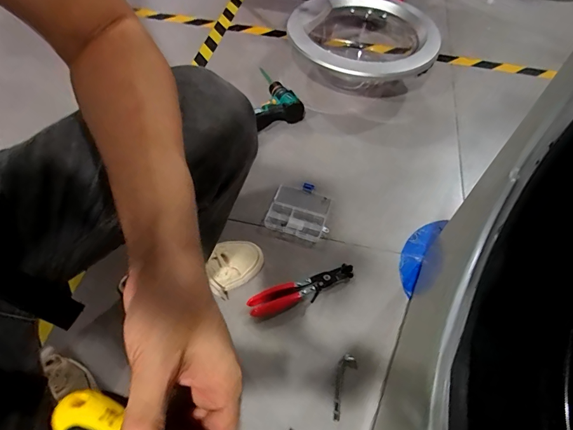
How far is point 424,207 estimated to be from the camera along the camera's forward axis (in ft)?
2.706

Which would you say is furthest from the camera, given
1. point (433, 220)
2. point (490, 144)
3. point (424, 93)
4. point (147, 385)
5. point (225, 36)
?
point (225, 36)

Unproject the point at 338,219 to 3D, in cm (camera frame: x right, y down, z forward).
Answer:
(11.7, 0.9, 81.7)

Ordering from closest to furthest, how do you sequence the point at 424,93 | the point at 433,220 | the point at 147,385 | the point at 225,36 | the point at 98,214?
the point at 147,385 → the point at 98,214 → the point at 433,220 → the point at 424,93 → the point at 225,36

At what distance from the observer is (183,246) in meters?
0.227

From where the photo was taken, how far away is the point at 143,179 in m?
0.256

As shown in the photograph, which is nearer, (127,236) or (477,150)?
(127,236)

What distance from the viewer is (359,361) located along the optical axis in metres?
0.636

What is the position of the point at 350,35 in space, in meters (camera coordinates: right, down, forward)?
(0.211, -0.587, 1.180)

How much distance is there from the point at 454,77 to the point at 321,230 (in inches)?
29.19

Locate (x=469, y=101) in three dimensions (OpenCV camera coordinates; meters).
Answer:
(0.544, -0.338, 1.074)

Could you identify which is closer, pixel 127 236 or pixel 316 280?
pixel 127 236

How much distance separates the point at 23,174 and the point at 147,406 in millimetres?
319

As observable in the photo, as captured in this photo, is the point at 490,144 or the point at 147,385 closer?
the point at 147,385

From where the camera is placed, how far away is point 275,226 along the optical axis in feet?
2.595

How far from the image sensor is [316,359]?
0.647 metres

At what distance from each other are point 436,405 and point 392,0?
1.093m

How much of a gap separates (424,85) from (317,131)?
0.406 metres

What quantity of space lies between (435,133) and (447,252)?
16.08 inches

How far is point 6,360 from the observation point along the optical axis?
336 millimetres

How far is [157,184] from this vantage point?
0.252 metres

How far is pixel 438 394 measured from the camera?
1.223 ft

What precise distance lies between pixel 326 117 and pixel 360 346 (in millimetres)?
615
